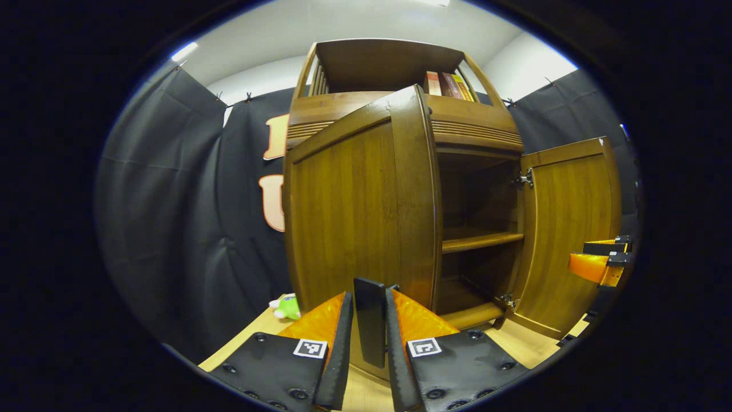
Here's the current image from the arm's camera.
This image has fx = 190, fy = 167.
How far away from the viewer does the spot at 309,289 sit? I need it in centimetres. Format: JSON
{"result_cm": 29.4}
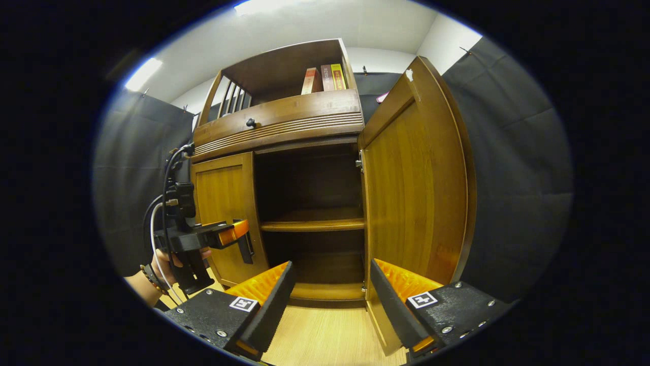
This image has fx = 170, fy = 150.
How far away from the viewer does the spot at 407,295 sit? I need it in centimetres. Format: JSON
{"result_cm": 7.2}
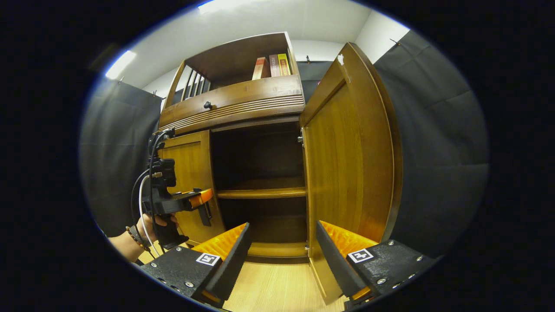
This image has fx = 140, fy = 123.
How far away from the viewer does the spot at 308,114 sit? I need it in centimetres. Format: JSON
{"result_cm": 26.2}
